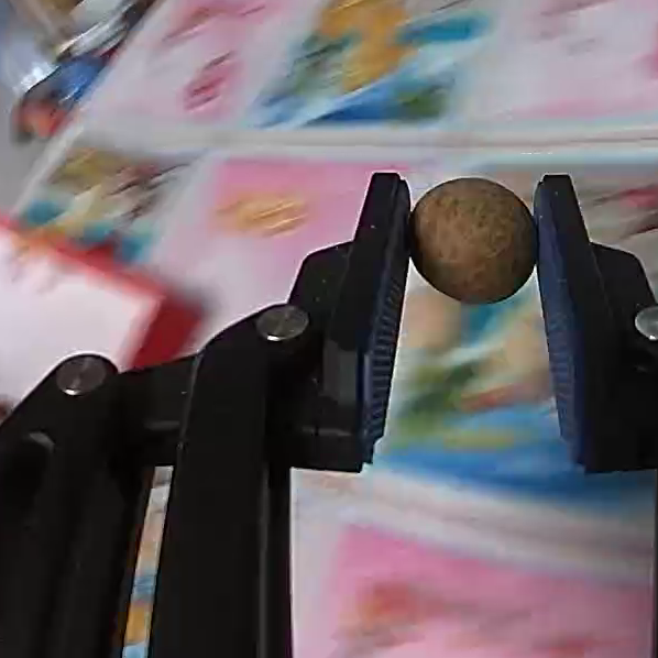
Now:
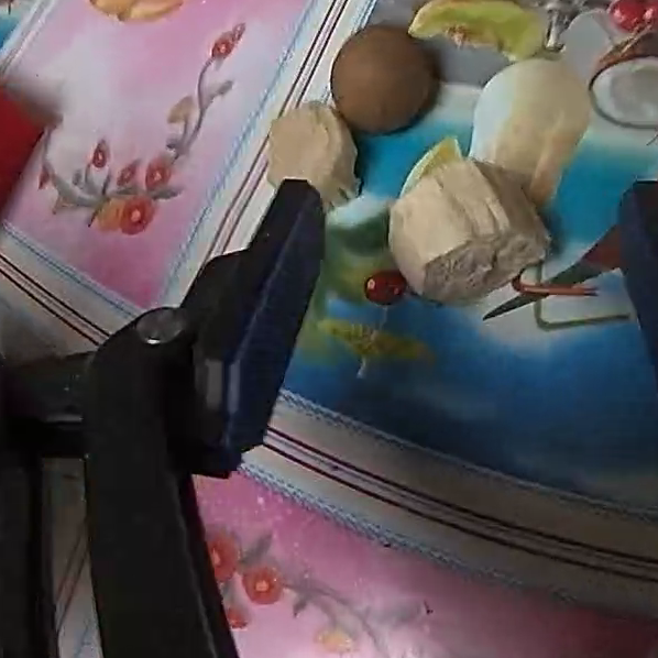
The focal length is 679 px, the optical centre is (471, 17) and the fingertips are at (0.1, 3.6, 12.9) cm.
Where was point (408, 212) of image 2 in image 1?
[507, 348]
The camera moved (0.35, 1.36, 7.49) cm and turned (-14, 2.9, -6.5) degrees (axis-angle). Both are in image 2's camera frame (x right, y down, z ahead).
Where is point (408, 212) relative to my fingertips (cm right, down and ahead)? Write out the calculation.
Match in image 1: (507, 348)
Lens distortion: too large to triangulate
Depth ≈ 12.1 cm
Right of the camera = (x - centre x) · depth / focal length = (408 - 471) · 12.1 / 679 = -1.1 cm
Down from the camera = (y - centre y) · depth / focal length = (212 - 17) · 12.1 / 679 = 3.5 cm
Offset = (right, down, depth) - fingertips = (-1.1, 3.5, 12.1) - (0.1, 3.6, 12.9) = (-1.2, -0.1, -0.8) cm
Between the fingers? yes
